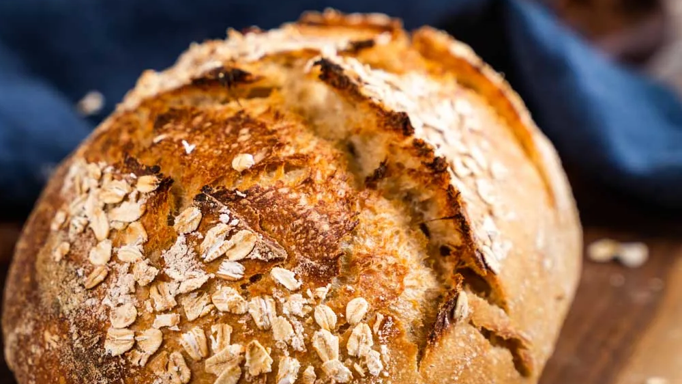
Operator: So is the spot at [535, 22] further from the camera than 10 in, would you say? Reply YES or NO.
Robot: YES.
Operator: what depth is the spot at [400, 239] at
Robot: 18.3 in.
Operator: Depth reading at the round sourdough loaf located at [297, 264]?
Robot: 17.8 in.
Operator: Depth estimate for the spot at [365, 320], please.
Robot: 17.8 in.
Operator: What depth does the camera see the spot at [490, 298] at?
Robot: 18.8 in.
